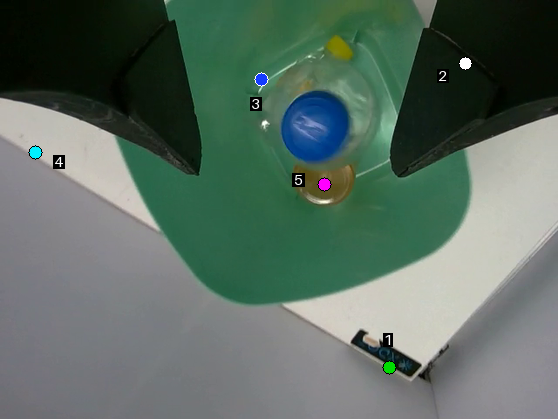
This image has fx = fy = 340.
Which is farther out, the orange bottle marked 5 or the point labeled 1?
The point labeled 1
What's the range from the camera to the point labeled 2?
0.090 m
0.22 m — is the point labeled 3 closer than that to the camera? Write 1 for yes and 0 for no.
0
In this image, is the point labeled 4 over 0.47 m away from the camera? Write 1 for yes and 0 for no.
1
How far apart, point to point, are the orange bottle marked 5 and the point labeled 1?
0.370 m
